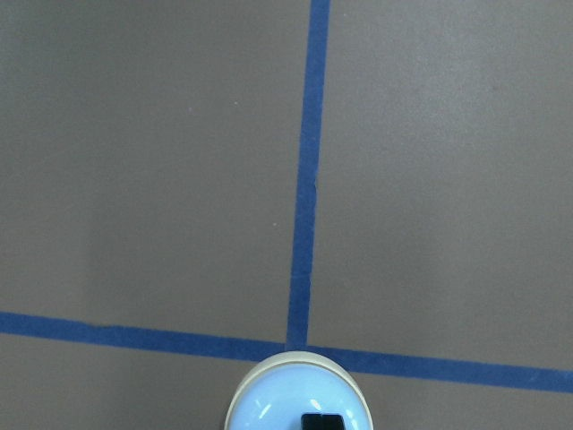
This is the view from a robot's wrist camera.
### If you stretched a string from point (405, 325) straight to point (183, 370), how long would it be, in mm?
107 mm.

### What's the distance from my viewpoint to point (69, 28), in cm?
21.9 cm.

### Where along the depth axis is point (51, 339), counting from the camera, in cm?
20.1 cm.

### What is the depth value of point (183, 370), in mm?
196 mm.

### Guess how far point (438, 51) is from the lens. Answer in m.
0.211 m.

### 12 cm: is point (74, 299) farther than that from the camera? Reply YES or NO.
YES.

